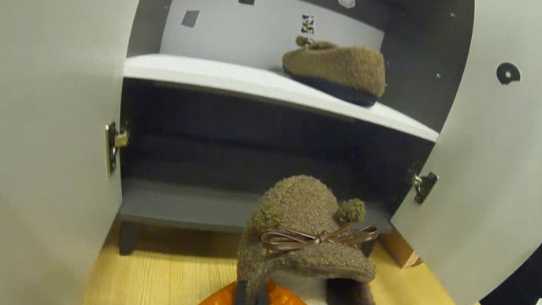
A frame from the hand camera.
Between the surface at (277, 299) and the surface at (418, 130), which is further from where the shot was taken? The surface at (418, 130) is the farther one.
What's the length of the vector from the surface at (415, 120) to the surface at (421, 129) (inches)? ~3.9 inches
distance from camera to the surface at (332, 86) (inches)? 12.9 inches, roughly.
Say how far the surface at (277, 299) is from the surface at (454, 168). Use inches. roughly 14.5 inches
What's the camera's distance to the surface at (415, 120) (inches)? Estimated at 17.2 inches.
